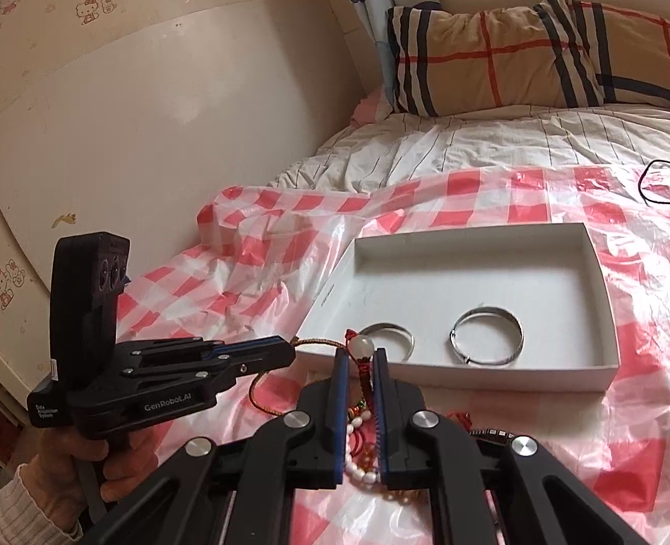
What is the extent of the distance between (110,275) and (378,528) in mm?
232

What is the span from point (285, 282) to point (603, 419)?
1.278 ft

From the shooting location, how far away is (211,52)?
72.3 cm

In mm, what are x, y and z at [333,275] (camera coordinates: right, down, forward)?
(-2, 4, 372)

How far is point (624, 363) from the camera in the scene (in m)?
0.163

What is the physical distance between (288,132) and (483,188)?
0.721m

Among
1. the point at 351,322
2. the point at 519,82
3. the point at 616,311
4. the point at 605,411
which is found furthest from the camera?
the point at 519,82

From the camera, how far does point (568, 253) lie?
276 mm

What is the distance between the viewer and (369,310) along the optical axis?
13.73 inches

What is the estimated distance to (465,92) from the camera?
0.739m

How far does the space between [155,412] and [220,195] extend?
2.279ft

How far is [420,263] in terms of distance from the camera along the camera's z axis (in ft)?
1.222

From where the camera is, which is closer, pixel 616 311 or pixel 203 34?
pixel 616 311

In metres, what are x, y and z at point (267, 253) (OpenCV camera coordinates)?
(-0.116, -0.033, 0.533)

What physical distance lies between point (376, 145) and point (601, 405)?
82.2cm

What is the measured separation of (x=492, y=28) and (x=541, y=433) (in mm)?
961

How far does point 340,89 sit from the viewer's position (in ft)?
3.613

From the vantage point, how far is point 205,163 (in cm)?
78.8

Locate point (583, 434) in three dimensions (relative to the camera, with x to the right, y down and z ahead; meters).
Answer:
(0.173, 0.114, 0.149)

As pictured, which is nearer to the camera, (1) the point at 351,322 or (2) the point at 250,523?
(2) the point at 250,523

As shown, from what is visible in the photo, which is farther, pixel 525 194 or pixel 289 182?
pixel 289 182

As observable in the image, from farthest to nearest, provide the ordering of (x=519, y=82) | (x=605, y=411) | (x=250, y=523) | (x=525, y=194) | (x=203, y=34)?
(x=203, y=34)
(x=519, y=82)
(x=525, y=194)
(x=605, y=411)
(x=250, y=523)

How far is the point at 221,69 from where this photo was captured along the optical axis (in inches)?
29.87
